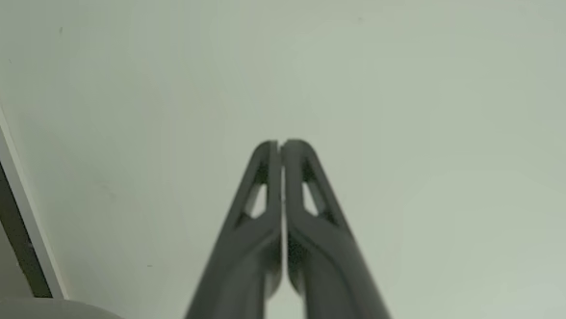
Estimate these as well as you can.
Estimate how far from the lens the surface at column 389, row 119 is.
723 mm.
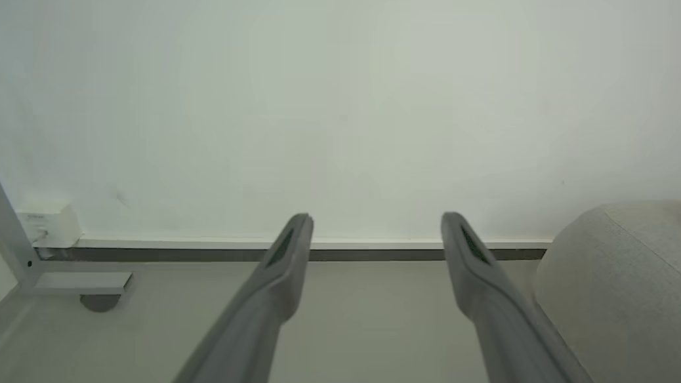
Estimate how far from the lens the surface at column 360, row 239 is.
814 mm.
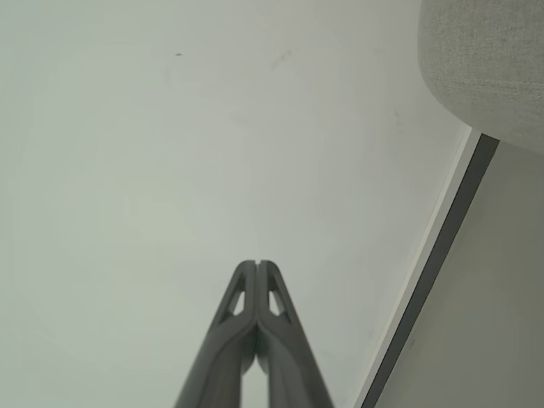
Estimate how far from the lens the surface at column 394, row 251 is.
741 mm.
